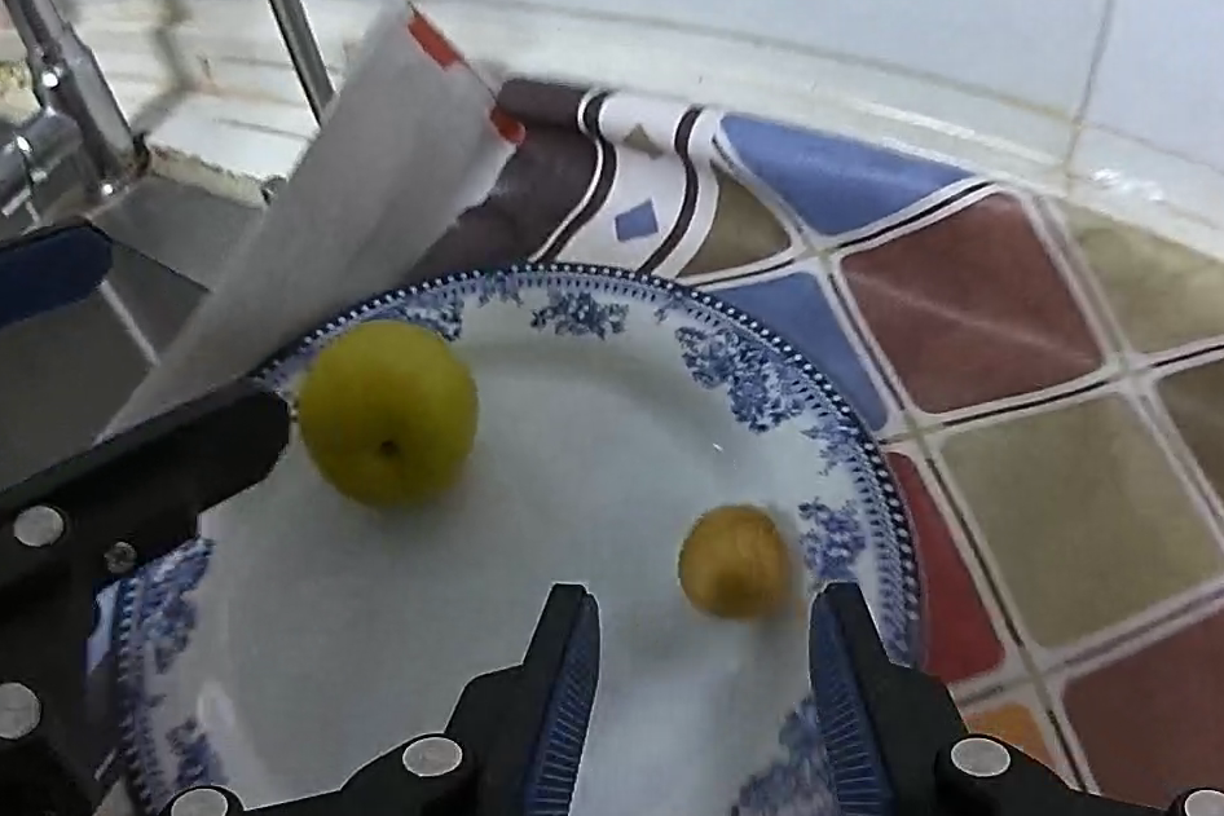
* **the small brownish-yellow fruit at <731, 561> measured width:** 2.5 centimetres.
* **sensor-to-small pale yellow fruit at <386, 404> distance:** 18.3 centimetres.
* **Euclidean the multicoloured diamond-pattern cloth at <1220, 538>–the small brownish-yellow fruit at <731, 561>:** 14.1 centimetres.
